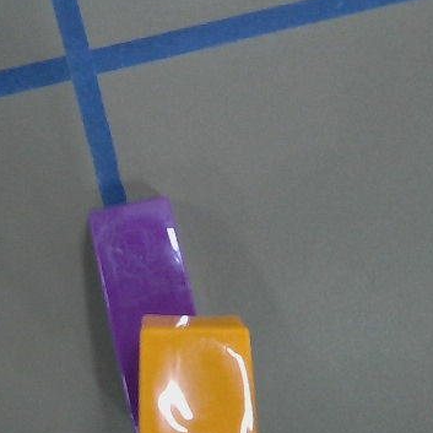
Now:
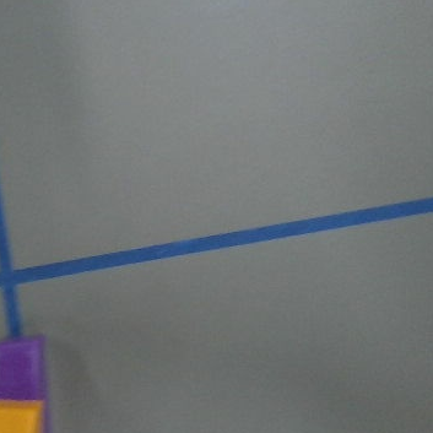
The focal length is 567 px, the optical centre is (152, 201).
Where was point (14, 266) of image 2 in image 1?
[91, 42]
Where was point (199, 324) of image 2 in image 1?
[410, 121]
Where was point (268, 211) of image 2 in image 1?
out of view
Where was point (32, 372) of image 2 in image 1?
[155, 208]
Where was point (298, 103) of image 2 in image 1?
out of view
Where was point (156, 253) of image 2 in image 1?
[335, 6]
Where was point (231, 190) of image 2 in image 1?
out of view
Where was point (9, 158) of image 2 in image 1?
out of view
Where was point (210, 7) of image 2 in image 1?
out of view
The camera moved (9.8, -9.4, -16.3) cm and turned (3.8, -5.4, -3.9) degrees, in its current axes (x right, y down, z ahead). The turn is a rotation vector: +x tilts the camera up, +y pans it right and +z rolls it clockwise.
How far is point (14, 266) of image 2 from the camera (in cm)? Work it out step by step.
In image 1: (91, 42)
Lens distortion: small
With the camera's turn undone = (91, 42) rotated by (-3.8, 5.4, 3.9) degrees = (155, 81)
Disparity in y = 81 - 266 = -185 px
Pixels from centre = 81 - 201 = -120 px
Depth = (focal length · move down - pixels from centre · move ahead) / disparity = (567 · (-9.4) - (-120) · (-16.3)) / (-185) = (-5329.8 - 1956) / (-185) = -7285.8 / (-185) = 39.4 cm
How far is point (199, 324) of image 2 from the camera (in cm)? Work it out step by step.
In image 1: (410, 121)
Lens distortion: small
With the camera's turn undone = (410, 121) rotated by (-3.8, 5.4, 3.9) degrees = (480, 176)
Disparity in x = 480 - 199 = 281 px
Pixels from centre = 480 - 152 = 328 px
Depth = (focal length · move right - pixels from centre · move ahead) / disparity = (567 · 9.8 - 328 · (-16.3)) / 281 = (5556.6 - (-5346.4)) / 281 = 10903 / 281 = 38.8 cm
